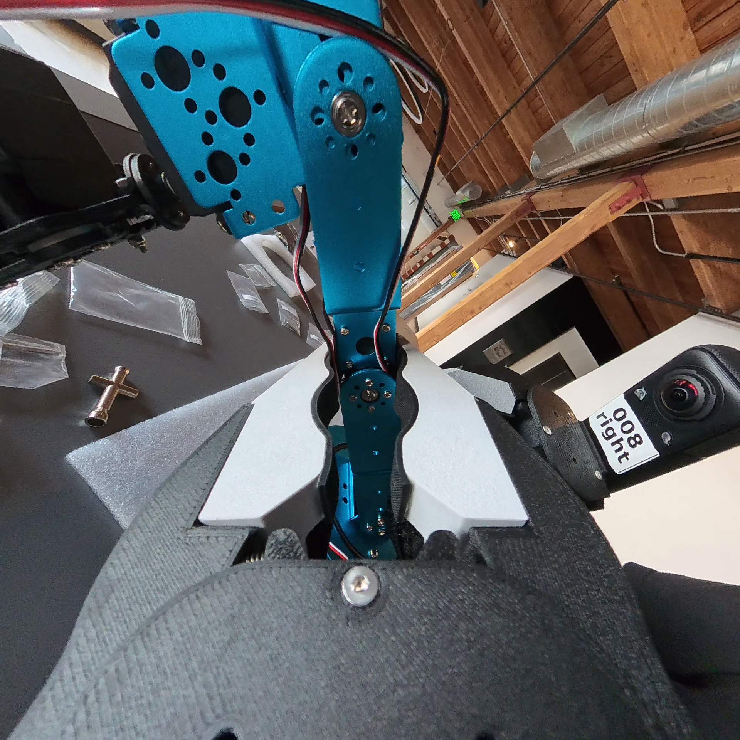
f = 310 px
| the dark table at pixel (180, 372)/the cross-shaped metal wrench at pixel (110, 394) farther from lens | the dark table |
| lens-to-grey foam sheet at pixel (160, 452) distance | 20.3 centimeters |
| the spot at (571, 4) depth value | 270.2 centimeters |
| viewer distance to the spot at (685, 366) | 15.3 centimeters |
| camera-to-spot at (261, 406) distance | 9.4 centimeters |
